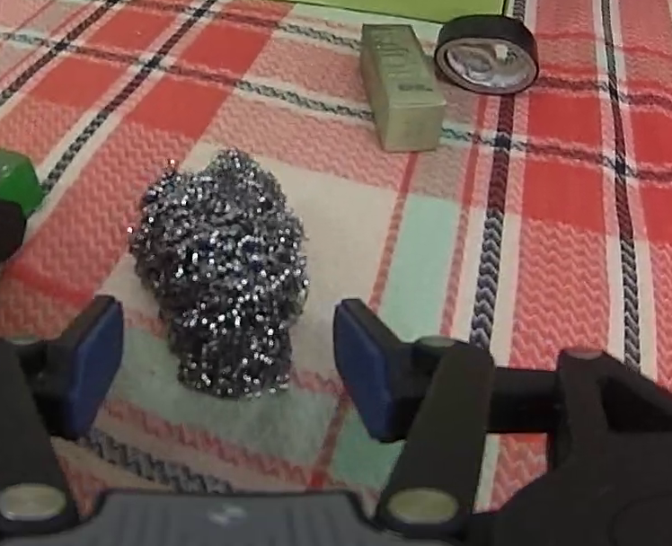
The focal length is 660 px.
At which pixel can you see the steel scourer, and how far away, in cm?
(225, 268), 14.9 cm

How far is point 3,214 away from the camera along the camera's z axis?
0.168 metres

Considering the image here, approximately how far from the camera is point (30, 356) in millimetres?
92

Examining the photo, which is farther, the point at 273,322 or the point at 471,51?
the point at 471,51

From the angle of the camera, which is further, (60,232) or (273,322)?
(60,232)

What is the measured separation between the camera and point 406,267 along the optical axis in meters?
0.211

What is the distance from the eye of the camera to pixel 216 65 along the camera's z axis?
0.278 metres

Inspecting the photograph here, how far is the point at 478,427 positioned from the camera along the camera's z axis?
0.079 metres

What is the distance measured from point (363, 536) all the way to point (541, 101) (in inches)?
9.99

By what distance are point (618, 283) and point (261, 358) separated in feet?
0.412

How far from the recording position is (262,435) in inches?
6.62

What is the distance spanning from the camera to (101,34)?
0.290 m

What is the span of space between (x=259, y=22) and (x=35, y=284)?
176 mm

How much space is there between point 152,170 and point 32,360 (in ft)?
0.489

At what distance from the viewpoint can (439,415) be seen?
82 millimetres

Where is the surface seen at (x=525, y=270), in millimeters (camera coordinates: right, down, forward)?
(62, 1, 214)

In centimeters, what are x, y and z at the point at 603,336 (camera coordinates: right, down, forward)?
(8.4, 2.2, 19.8)

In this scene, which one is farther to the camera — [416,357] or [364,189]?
[364,189]
